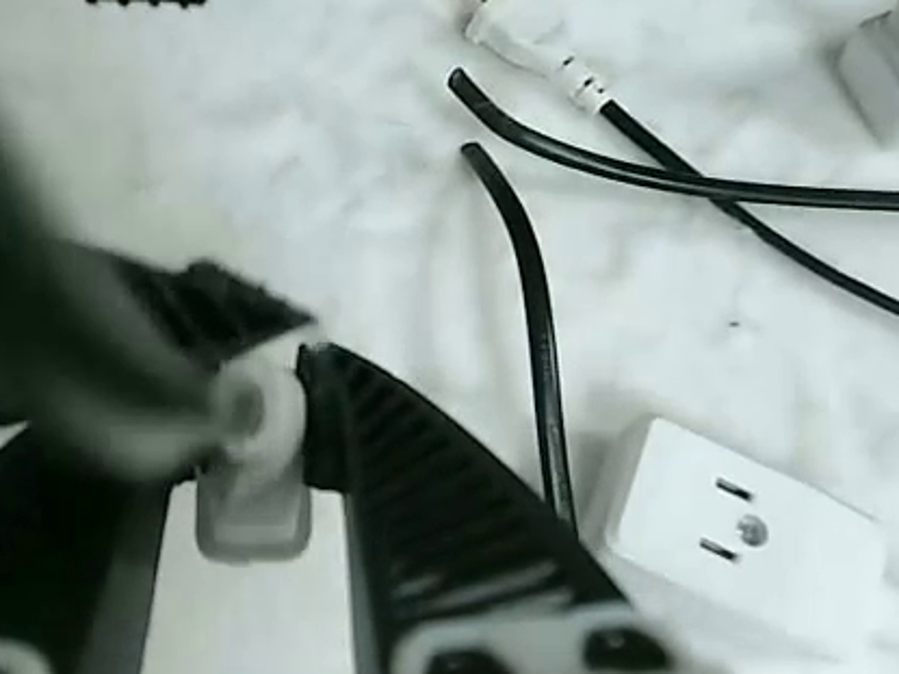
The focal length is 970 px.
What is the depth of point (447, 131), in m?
0.24
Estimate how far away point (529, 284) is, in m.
0.22
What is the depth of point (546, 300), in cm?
22.0
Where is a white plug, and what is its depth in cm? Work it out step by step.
Pixel: (724, 549)
Edges: (718, 637), (790, 478)
Size in pixels = √((790 − 718)² + (637 − 478)²) = 175 px
Physical size ≈ 3.4 cm
Distance = focal length × physical size / size in pixels = 970 × 3.4 / 175 = 18.8 cm
